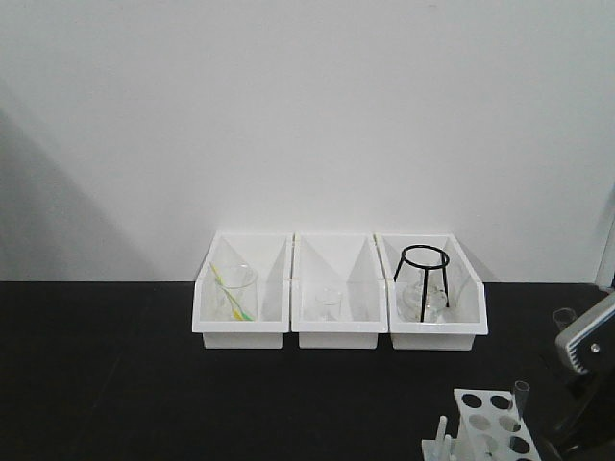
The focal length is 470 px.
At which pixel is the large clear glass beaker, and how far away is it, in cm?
(233, 284), 95.8 cm
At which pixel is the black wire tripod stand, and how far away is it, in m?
(403, 259), 0.927 m
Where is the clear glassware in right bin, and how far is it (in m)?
(422, 298), 0.858 m
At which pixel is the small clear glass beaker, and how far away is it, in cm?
(328, 299), 90.4 cm
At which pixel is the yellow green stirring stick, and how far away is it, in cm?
(238, 312), 86.3 cm
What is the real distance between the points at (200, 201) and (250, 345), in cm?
29.6
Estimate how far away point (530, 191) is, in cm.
90.7
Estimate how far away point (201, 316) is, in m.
0.758
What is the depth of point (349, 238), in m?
0.930
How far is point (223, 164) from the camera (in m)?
0.880
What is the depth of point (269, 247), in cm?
93.9
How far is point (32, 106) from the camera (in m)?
0.835
